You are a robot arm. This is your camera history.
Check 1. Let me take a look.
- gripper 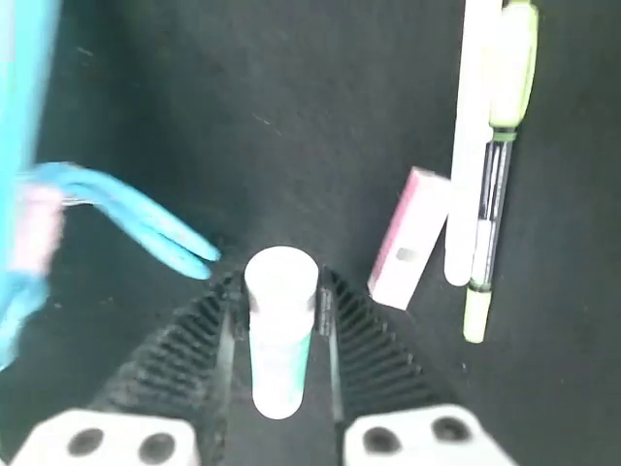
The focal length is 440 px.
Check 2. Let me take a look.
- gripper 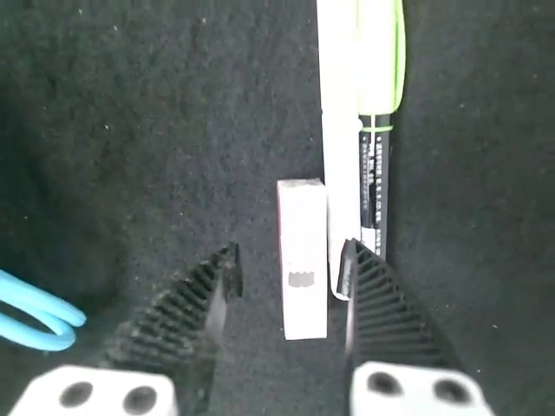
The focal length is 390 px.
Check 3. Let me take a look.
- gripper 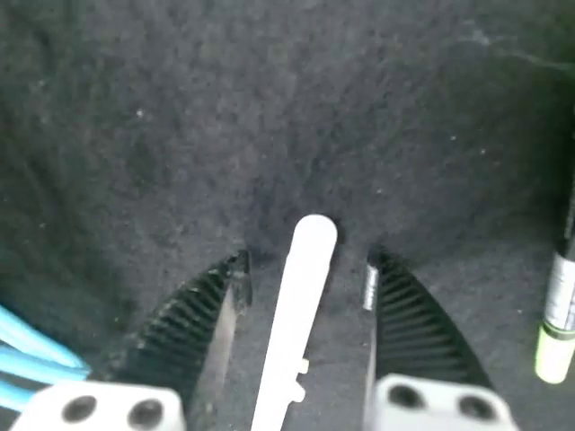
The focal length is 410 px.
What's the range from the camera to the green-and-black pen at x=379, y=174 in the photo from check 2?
about 5.3 in
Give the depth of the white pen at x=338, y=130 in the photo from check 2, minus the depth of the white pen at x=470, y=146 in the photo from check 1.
-1.8 in
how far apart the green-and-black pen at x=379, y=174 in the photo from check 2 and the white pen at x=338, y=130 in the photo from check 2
about 0.8 in
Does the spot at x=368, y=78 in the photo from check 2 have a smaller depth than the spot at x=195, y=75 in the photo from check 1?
yes
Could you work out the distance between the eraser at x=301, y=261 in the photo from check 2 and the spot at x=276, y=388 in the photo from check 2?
about 2.8 in
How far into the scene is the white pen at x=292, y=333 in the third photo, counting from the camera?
about 5.1 in
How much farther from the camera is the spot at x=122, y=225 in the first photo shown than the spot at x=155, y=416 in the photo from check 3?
5.2 in
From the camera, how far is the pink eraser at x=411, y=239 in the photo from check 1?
about 7.4 in
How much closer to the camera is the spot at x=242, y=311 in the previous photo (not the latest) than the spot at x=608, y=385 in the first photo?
2.3 in
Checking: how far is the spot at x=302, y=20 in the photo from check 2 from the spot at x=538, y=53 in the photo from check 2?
about 3.1 in
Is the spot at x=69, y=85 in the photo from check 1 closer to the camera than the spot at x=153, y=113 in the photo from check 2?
no
